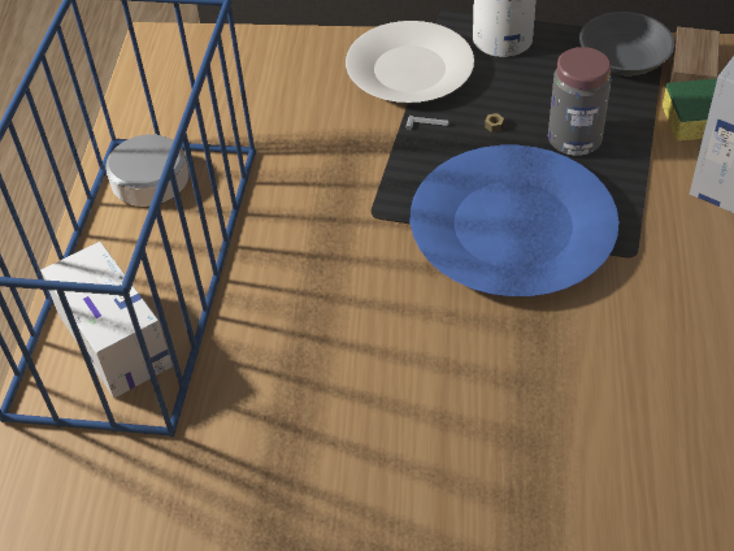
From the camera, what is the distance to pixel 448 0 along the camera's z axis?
5.843ft

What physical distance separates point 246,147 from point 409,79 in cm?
21.9

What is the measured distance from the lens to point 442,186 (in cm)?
120.8

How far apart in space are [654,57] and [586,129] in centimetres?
19.9

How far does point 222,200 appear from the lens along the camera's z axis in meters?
1.228

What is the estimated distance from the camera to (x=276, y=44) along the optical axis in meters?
1.402

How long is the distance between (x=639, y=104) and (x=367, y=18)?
0.650 m

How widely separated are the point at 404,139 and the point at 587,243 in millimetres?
256

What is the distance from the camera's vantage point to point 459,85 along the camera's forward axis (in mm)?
1308

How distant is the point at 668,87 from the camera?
1266mm

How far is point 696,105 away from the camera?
48.93 inches

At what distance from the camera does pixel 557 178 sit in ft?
3.970

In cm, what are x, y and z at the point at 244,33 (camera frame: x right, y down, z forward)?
(-15.4, -30.6, 142.0)

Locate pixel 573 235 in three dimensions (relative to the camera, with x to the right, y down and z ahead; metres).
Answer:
(0.216, -0.041, 1.162)

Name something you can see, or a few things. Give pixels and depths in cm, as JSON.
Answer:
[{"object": "plate", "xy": [409, 61], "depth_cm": 136.0}, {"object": "box", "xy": [109, 320], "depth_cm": 103.3}]
